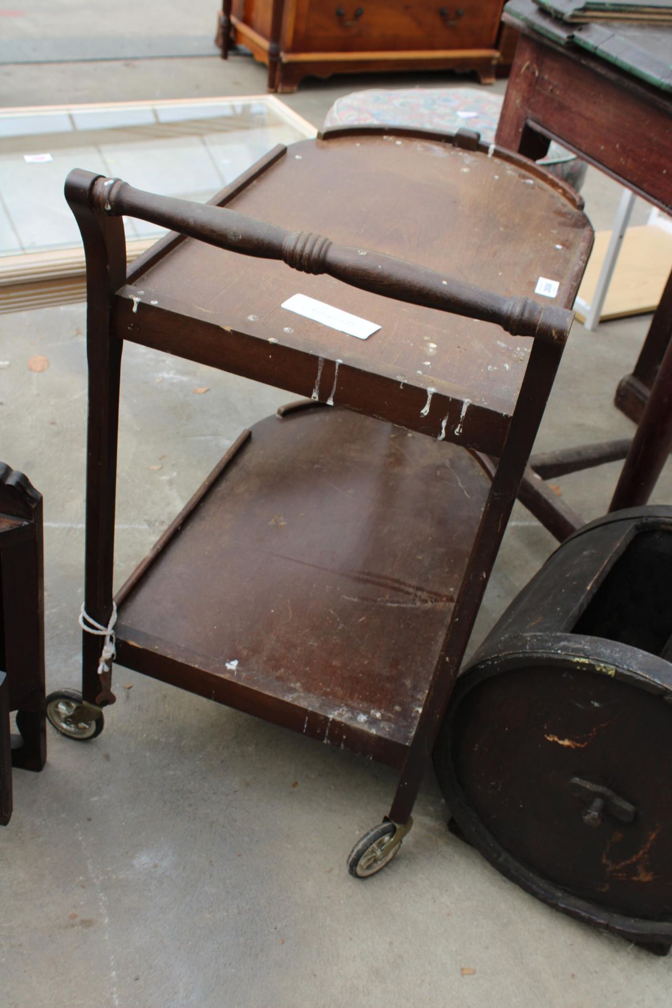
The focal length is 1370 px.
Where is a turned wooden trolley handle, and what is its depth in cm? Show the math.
Location: (327, 259)
Edge pixels: (65, 182), (569, 327)
Size in the image = √((569 − 65)² + (327 − 182)²) = 524 px
Actual size ≈ 46.2 cm
Depth = focal length × actual size ÷ size in the image = 1370 × 46.2 ÷ 524 = 120.8 cm
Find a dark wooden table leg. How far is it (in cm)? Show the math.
Location: (102, 409)
Edge pixels: (98, 179), (98, 704)
Size in the image = 704 − 179 = 525 px
Actual size ≈ 52.1 cm
Depth = focal length × actual size ÷ size in the image = 1370 × 52.1 ÷ 525 = 136.0 cm
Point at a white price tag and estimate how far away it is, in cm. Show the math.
Location: (331, 315)
Edge pixels: (283, 302), (375, 332)
Size in the image = √((375 − 283)² + (332 − 302)²) = 97 px
Actual size ≈ 9.8 cm
Depth = focal length × actual size ÷ size in the image = 1370 × 9.8 ÷ 97 = 138.4 cm
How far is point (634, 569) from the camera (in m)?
1.669
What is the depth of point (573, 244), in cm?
166.1
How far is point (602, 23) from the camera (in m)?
1.728
